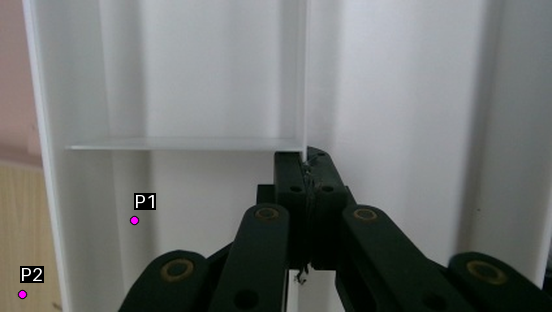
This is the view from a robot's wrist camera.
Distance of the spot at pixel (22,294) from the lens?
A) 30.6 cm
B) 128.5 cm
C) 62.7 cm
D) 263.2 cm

A

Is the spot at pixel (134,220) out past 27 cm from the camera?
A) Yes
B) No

B

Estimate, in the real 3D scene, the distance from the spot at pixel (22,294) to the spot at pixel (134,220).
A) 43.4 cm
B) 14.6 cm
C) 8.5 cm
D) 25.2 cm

D

